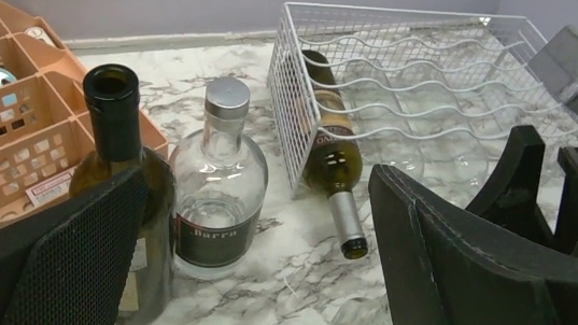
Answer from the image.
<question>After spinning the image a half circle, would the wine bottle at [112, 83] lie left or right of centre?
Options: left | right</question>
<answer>right</answer>
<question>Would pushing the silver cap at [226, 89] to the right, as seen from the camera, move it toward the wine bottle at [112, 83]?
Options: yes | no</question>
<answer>no</answer>
